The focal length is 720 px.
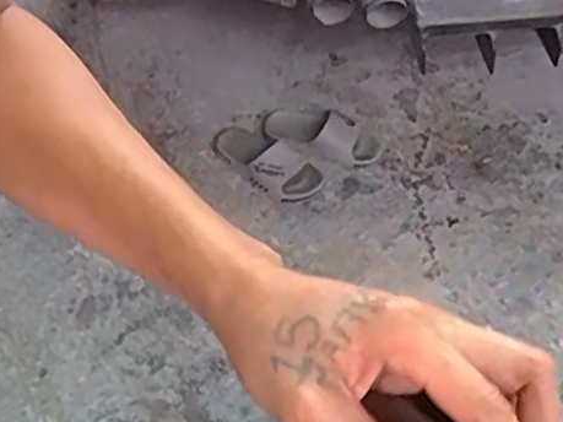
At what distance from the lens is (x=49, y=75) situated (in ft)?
1.309

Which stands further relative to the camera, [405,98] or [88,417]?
[405,98]

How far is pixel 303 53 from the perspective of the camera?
5.707 feet

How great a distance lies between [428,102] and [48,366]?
37.48 inches

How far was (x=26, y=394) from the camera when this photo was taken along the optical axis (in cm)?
124.3

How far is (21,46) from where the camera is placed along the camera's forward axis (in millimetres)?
404

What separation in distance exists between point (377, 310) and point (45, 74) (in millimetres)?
233

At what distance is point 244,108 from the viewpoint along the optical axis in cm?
169.3

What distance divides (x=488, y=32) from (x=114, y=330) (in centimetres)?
88.4

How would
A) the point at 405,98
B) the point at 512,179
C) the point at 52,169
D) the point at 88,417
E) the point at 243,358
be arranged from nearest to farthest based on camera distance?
the point at 243,358 → the point at 52,169 → the point at 88,417 → the point at 512,179 → the point at 405,98

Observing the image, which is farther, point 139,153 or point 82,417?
point 82,417

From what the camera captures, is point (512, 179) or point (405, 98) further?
point (405, 98)

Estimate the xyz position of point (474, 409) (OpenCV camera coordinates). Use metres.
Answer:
(0.072, 0.074, 0.266)

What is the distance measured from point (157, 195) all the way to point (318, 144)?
1153 millimetres

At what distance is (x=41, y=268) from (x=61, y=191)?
1.087 m

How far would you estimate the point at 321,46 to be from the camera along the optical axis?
1727 mm

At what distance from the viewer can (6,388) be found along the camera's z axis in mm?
1252

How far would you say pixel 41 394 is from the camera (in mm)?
1244

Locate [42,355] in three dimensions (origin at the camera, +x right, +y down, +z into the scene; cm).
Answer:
(-42.1, 25.4, 128.9)

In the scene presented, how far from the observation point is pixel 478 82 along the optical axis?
1628 millimetres

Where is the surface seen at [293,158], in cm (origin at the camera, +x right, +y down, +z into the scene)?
(2.6, -10.9, 150.2)

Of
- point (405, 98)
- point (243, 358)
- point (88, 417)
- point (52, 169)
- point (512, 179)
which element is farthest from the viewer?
point (405, 98)

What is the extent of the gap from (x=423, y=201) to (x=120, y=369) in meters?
0.663
